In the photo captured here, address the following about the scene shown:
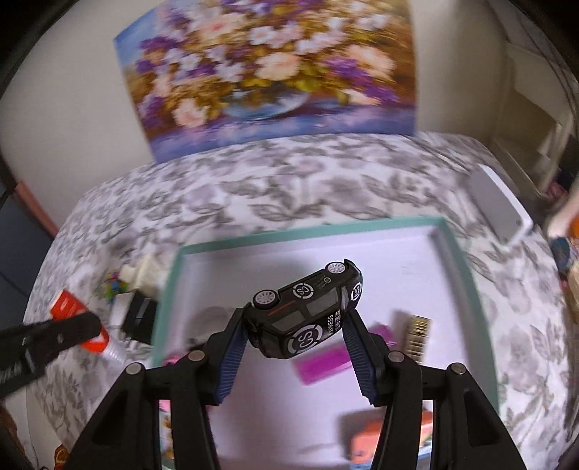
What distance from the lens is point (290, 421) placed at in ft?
0.46

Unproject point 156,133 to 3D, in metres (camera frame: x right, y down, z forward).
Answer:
(-0.317, -0.280, 0.387)

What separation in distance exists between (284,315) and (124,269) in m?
0.25

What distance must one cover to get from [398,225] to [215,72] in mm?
402

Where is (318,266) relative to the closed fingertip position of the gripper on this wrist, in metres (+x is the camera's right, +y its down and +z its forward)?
(0.023, -0.025, 0.086)

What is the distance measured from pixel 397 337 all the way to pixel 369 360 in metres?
0.11

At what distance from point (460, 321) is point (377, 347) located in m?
0.14

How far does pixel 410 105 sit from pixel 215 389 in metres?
0.45

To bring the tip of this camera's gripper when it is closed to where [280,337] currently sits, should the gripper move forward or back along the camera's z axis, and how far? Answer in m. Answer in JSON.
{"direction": "back", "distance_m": 0.040}

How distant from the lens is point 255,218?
26.9 cm

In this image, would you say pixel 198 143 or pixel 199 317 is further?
pixel 198 143

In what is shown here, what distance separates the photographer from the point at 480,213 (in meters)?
0.22

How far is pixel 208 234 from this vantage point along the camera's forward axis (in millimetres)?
265

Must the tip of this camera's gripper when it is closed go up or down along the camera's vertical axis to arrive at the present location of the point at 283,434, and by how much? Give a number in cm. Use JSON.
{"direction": "down", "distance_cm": 10.6}

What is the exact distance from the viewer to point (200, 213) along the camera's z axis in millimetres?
298

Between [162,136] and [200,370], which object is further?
[162,136]

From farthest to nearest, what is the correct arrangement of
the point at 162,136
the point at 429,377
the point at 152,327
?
the point at 162,136, the point at 152,327, the point at 429,377

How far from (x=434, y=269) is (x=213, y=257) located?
0.770ft

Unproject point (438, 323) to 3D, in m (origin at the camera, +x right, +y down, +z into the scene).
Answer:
(0.129, 0.061, 0.161)

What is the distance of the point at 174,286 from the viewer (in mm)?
211

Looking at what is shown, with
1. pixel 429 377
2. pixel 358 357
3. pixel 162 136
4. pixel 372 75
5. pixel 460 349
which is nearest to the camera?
pixel 429 377

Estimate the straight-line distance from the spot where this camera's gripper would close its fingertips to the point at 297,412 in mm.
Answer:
89

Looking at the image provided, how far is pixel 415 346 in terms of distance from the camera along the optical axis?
0.14 m

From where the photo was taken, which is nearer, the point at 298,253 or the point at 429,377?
the point at 429,377

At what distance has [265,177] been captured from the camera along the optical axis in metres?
0.31

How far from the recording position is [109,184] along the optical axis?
487 mm

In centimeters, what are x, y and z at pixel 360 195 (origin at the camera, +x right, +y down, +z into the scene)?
(8.4, -7.4, 26.3)
